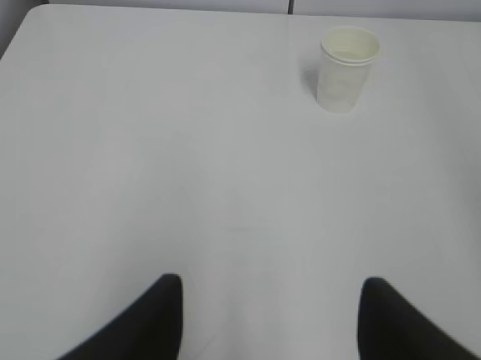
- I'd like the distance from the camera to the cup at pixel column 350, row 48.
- The range from the camera to the cup at pixel column 350, row 48 is 52.5 centimetres.
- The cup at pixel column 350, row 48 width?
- The true width of the cup at pixel column 350, row 48 is 5.9 centimetres.
